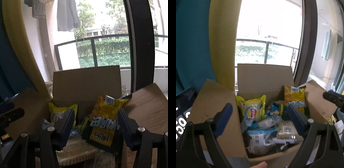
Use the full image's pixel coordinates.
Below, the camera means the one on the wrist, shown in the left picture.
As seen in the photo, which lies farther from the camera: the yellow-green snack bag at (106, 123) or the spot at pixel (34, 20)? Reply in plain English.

Farther: the spot at pixel (34, 20)

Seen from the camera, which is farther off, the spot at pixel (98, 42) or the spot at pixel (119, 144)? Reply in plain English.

That's the spot at pixel (98, 42).

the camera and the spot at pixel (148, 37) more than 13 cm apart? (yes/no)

Yes

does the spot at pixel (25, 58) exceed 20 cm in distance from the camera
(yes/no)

Yes

